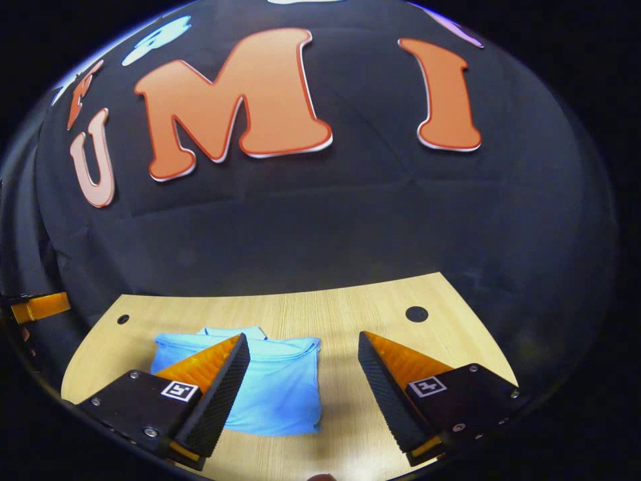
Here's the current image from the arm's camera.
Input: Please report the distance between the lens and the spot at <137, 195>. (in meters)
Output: 0.320 meters, roughly.
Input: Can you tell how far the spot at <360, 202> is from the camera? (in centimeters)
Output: 37.3 centimeters, roughly.
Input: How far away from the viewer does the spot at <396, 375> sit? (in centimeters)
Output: I'd say 8.2 centimeters.
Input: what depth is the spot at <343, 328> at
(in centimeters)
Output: 38.6 centimeters.
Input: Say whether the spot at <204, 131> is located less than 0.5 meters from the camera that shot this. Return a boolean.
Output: True
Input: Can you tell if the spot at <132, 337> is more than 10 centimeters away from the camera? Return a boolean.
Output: True
